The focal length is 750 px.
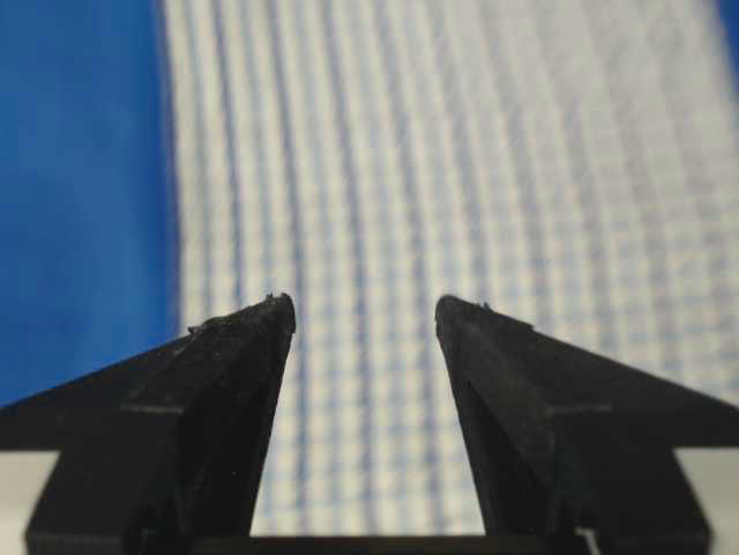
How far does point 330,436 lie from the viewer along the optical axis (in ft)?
1.07

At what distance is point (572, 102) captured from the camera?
36.7cm

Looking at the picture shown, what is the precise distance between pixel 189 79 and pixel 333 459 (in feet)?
0.64

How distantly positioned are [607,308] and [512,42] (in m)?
0.14

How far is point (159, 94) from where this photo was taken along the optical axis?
0.37 m

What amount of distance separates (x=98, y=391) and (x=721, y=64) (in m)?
0.37

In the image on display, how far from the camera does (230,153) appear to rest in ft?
1.18

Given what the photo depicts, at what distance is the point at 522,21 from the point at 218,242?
0.19m

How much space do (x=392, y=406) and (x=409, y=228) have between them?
0.275 ft

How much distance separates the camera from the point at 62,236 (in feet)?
1.15

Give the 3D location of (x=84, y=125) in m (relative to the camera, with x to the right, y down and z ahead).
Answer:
(-0.135, -0.079, 0.363)

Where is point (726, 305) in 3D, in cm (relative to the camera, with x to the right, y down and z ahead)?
(16.6, 0.8, 34.3)

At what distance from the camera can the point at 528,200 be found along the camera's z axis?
35.5 centimetres

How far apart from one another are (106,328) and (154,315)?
2.2 centimetres

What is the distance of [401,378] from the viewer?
1.096 ft

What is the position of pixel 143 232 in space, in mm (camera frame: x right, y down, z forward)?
(-103, -26, 351)

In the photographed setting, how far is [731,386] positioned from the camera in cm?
33.5

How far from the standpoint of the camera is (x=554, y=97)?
14.45 inches
